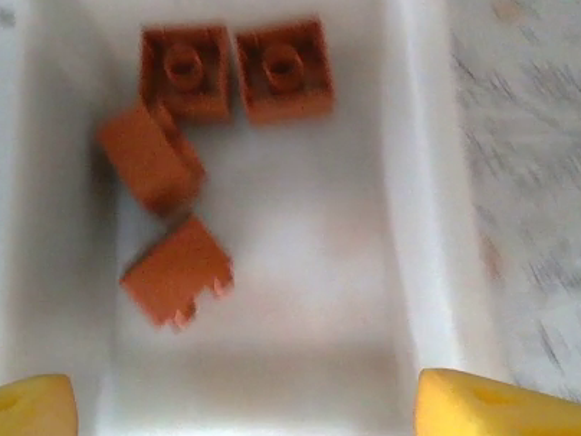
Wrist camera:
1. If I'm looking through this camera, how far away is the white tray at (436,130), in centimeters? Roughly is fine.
13 centimeters
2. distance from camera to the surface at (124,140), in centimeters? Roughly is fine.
18 centimeters
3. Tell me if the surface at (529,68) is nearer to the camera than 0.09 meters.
nope
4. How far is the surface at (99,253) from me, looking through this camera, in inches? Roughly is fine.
7 inches
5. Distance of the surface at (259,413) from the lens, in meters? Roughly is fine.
0.20 meters
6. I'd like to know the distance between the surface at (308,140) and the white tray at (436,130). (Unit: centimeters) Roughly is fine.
8 centimeters
